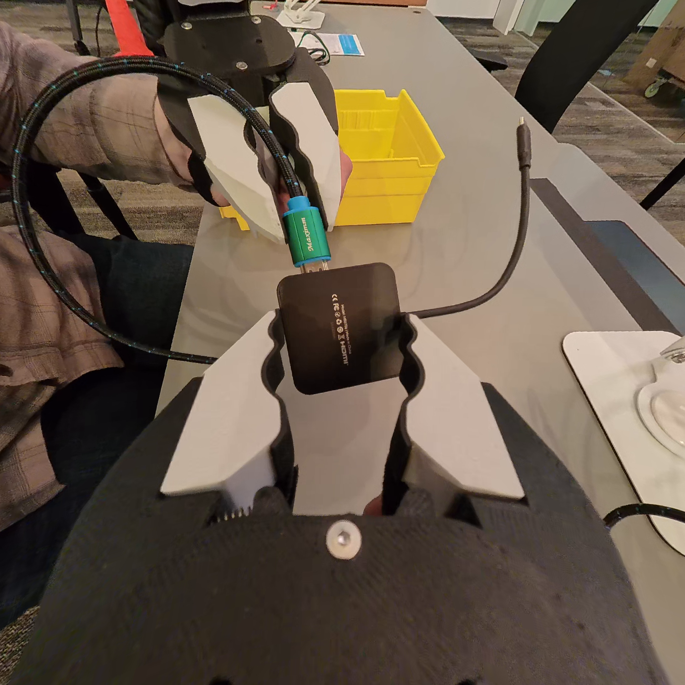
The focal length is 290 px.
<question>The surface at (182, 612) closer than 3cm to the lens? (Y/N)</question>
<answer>N</answer>
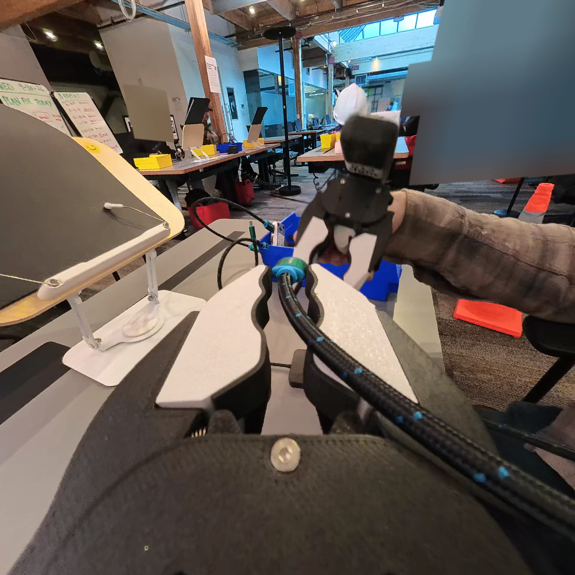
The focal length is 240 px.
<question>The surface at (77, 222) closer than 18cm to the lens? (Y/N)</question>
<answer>N</answer>
